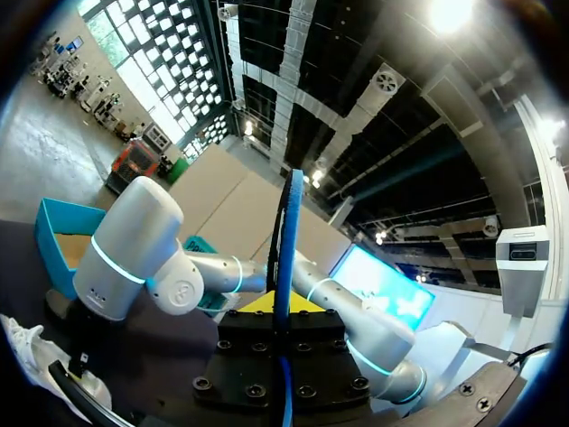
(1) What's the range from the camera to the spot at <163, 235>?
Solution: 7.7 inches.
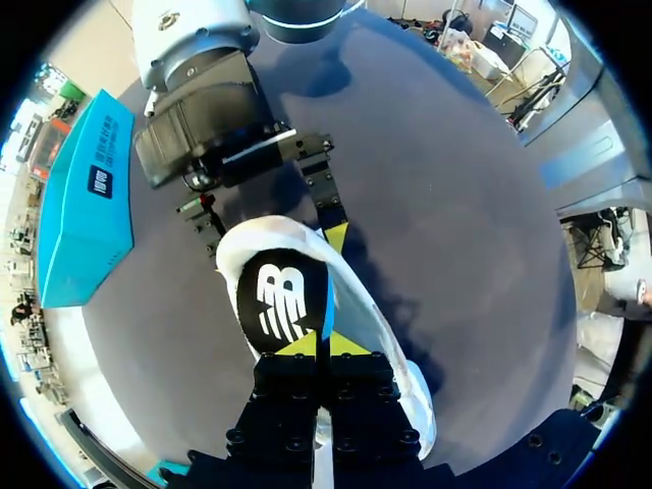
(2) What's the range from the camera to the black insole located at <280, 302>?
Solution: 4.4 inches.
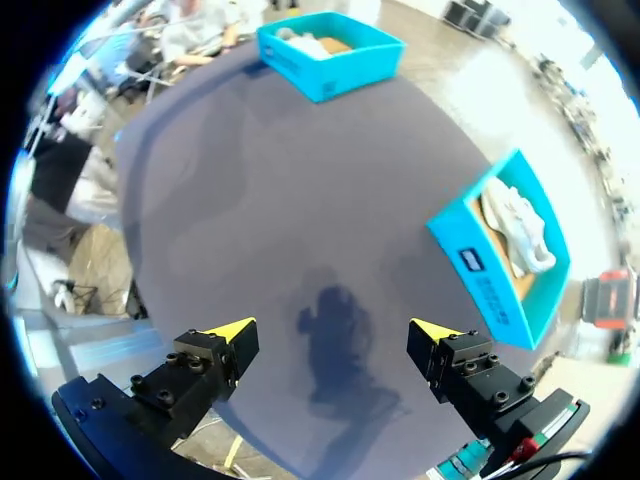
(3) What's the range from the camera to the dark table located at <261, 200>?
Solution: 15.9 inches.
